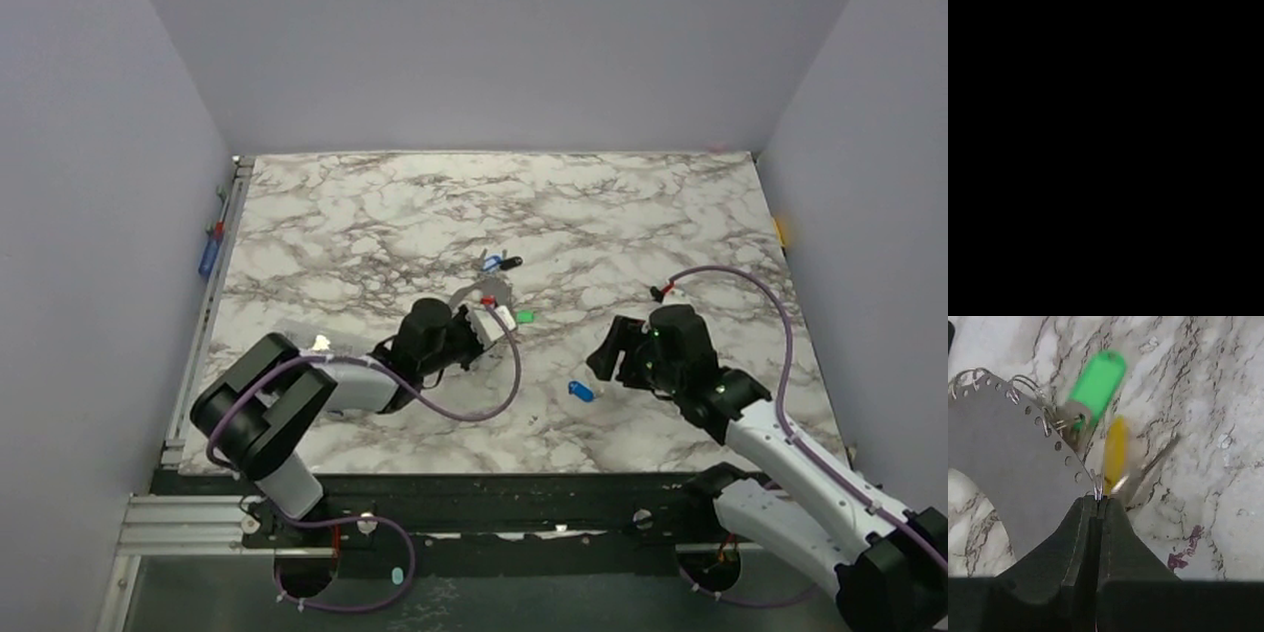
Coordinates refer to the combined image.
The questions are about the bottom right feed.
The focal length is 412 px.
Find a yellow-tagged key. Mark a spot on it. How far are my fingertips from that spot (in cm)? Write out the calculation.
Where the fingertips would meet: at (1100, 509), depth ≈ 14.9 cm
Yellow-tagged key: at (1115, 450), depth ≈ 21.0 cm
Forward = object depth − fingertip depth = 21.0 − 14.9 = 6.1 cm
Right of the fingertips ≈ 0.5 cm
Down from the fingertips ≈ -2.2 cm
Distance = √(forward² + right² + down²) = √(6.1² + 0.5² + (-2.2)²) = 6.5 cm
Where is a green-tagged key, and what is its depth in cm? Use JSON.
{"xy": [1097, 381], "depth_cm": 22.1}
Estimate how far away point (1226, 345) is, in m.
0.212
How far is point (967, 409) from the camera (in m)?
0.241
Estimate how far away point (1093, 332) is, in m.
0.237
